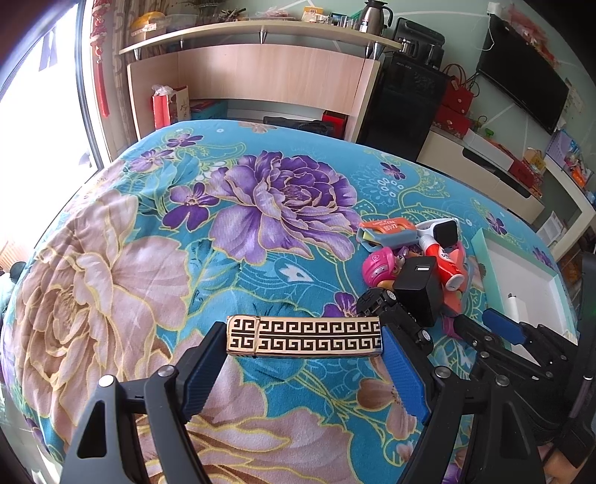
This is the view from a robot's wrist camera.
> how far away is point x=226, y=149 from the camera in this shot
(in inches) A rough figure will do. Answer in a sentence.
The z-distance from the camera to point x=226, y=149 is 12 inches.
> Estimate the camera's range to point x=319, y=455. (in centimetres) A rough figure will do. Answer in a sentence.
The camera is separated from point x=319, y=455 by 11 centimetres.
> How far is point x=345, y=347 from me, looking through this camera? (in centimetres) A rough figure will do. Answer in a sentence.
Seen from the camera, point x=345, y=347 lies at a depth of 11 centimetres.
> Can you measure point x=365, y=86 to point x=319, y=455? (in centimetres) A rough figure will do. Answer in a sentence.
distance from point x=365, y=86 to point x=319, y=455 is roughly 106 centimetres
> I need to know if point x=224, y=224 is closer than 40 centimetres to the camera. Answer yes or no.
yes
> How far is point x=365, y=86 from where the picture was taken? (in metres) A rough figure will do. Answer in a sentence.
In this image, the depth of point x=365, y=86 is roughly 0.70 metres.
